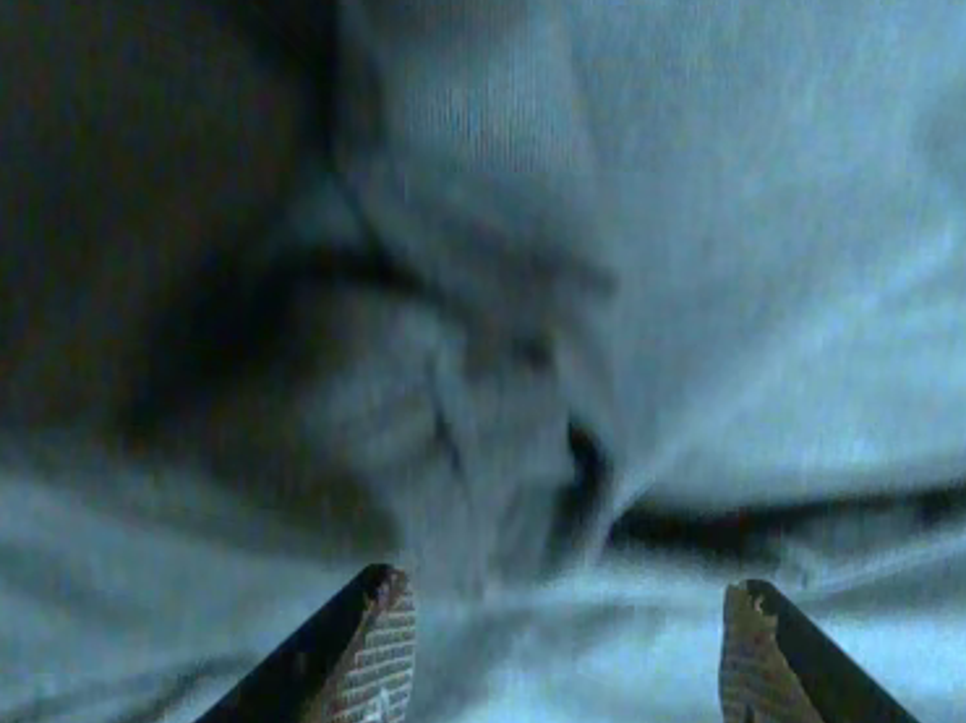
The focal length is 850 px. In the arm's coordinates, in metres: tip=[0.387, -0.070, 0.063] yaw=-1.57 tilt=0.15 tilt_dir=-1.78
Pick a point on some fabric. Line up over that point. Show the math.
Fabric: pixel (539, 217)
Where the gripper would land: (515, 317)
Offset right in the image ≈ 0.004 m
Offset up in the image ≈ 0.020 m
Image right, in the arm's axes = (cos(yaw), sin(yaw)) = (cos(-1.57), sin(-1.57)) = (0.001, -1.000)
Image up, in the arm's axes = (-sin(yaw), cos(yaw)) = (1.000, 0.001)
Move = offset right · image right + offset up · image up = 0.004 · (0.001, -1.000) + 0.020 · (1.000, 0.001) = (0.020, -0.004) m
Goal = tip + move = (0.387, -0.070) + (0.020, -0.004) = (0.407, -0.074) m
Length of the move = √(0.020² + (-0.004)²) = 0.02040 m
Already lined up (within 0.02 m)? 0.02040 ≥ 0.02, so no
